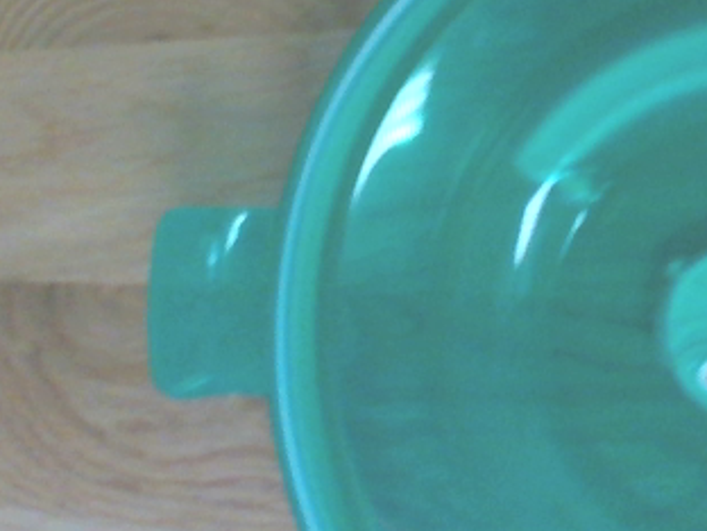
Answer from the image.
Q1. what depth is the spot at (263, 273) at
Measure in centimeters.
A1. Roughly 26 centimeters from the viewpoint.

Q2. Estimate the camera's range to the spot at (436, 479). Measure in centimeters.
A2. Close to 26 centimeters.

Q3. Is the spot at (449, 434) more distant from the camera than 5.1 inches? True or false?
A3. true

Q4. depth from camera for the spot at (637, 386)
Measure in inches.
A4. Its depth is about 9 inches.

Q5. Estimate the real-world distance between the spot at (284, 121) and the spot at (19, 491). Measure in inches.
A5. About 4 inches apart.

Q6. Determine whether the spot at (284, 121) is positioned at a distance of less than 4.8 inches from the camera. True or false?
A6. false

